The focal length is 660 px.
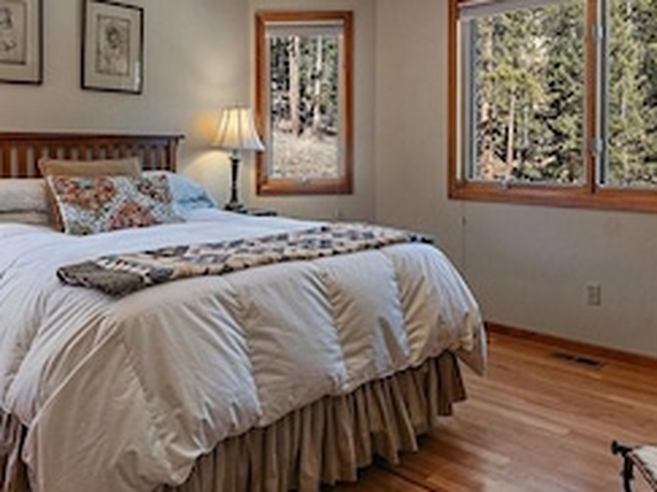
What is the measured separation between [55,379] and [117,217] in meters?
1.46

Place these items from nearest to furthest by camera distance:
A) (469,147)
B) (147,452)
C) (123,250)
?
(147,452) → (123,250) → (469,147)

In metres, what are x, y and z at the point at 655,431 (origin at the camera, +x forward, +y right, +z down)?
(2.90, 1.32, 0.72)

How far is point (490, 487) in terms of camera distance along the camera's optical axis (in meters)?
2.45

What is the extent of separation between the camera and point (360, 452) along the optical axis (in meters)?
2.49

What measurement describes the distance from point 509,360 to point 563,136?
134 centimetres

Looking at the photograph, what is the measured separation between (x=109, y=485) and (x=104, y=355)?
314 millimetres

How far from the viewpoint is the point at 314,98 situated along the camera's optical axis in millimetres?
4807

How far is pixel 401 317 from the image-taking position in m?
2.56

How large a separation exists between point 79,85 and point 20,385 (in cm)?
244

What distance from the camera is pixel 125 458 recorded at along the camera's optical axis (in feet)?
5.74

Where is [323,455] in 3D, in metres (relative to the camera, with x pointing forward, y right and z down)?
(2.40, -0.03, 0.69)

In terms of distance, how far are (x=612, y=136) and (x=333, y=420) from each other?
7.95ft

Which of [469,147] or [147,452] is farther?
[469,147]

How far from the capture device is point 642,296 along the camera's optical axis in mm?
3698

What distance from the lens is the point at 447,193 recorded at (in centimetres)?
445

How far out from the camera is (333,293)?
7.64 feet

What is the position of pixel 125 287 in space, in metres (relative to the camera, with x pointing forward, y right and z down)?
(1.88, -0.58, 0.10)

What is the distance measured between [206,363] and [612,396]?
7.18 ft

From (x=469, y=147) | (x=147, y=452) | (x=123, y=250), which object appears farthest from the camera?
(x=469, y=147)

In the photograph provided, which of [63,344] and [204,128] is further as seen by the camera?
[204,128]

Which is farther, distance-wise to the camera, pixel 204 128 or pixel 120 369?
pixel 204 128

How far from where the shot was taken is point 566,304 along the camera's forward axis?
4010mm
